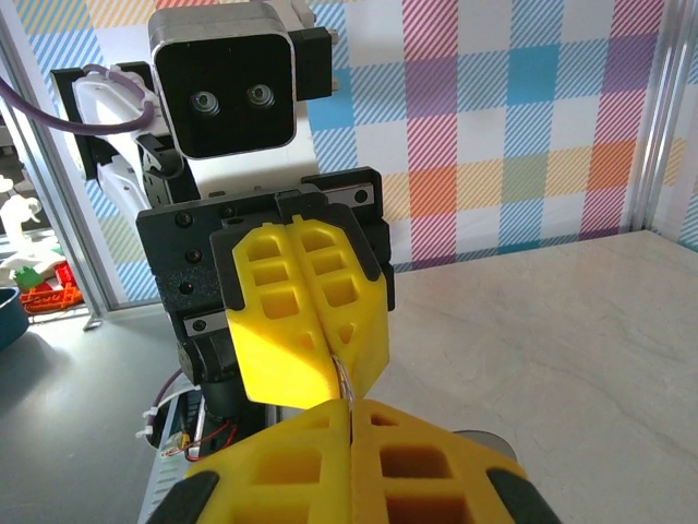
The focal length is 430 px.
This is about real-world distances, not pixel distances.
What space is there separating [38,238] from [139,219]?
1.13 meters

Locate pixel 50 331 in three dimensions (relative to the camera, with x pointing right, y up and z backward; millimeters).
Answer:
(-480, -111, -695)

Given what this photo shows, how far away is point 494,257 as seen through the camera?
2.531 ft

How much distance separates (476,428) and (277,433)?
16.41 inches

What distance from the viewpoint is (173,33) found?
0.407ft

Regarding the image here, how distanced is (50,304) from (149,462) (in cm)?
47.8

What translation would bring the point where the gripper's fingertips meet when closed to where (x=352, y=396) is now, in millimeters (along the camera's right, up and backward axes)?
(1, 1, -17)

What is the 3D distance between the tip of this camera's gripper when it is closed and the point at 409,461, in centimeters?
2.2

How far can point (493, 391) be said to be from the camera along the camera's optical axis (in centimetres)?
48.2

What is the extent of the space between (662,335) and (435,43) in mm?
517

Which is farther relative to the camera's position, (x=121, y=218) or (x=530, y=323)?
(x=121, y=218)

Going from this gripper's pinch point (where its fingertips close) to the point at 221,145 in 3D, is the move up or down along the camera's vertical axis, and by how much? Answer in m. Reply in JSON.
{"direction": "up", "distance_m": 0.077}

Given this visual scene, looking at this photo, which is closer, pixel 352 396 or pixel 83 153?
pixel 352 396

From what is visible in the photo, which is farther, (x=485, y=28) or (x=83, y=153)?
(x=485, y=28)

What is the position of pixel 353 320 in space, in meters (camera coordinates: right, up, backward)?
(0.003, -0.016, -0.123)

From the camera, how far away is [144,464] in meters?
0.44

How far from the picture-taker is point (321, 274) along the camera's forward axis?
0.14 meters

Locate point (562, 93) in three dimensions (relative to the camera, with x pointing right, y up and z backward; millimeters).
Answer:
(372, 290, -724)

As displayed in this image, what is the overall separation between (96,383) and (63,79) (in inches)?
14.86

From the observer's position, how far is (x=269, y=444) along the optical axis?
0.236ft

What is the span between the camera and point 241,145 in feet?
0.50

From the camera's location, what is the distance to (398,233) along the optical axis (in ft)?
2.58

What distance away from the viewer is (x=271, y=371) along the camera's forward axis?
0.395 ft

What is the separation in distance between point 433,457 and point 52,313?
0.86 meters

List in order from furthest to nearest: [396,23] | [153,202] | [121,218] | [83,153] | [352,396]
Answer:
[121,218] > [396,23] > [83,153] > [153,202] > [352,396]

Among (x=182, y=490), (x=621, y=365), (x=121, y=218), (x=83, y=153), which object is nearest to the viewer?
(x=182, y=490)

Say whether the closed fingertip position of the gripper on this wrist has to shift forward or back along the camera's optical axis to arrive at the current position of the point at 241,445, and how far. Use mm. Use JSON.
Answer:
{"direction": "back", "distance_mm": 21}
